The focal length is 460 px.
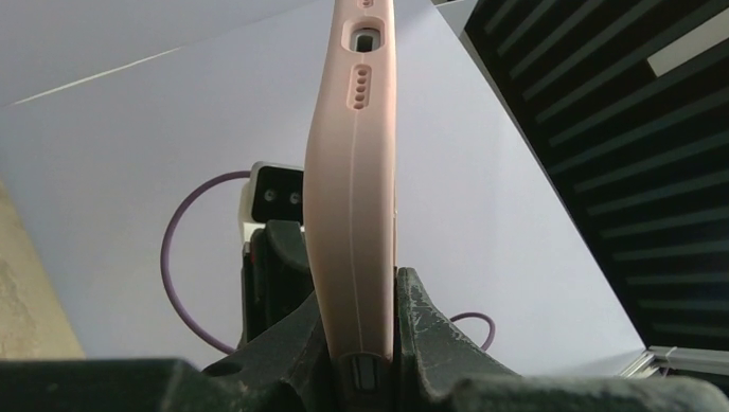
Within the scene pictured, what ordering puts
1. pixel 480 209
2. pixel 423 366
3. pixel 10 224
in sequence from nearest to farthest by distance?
pixel 423 366 → pixel 10 224 → pixel 480 209

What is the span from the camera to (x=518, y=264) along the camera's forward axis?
0.923 metres

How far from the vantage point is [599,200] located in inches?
102.91

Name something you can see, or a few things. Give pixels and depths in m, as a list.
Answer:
- case (352, 186): 0.069 m

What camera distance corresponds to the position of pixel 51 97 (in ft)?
2.757

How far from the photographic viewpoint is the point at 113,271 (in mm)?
794

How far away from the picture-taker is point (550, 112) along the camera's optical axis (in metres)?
2.688

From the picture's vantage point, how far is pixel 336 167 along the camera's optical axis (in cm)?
6.9

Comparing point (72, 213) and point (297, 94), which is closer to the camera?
point (72, 213)

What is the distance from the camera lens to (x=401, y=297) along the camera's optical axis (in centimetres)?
11.1

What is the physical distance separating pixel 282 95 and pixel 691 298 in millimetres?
2464

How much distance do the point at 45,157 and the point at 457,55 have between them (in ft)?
2.672

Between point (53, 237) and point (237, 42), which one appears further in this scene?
point (237, 42)

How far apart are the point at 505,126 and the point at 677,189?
1669mm

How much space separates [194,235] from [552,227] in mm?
716

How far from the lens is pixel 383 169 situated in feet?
0.228

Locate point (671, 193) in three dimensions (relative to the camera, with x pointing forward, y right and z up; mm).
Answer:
(2149, 1530, 63)

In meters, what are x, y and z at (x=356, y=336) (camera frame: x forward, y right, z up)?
(0.081, -0.001, -0.023)
